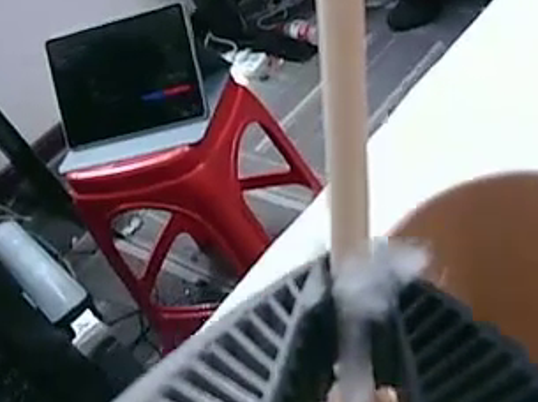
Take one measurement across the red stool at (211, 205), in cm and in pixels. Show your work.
Real span ≈ 37.1 cm
Edges: (111, 267), (298, 153)
Span in pixels = √((298 − 111)² + (267 − 153)²) = 219 px
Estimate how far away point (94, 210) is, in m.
1.237
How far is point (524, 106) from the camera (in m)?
0.522
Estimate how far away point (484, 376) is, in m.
0.102
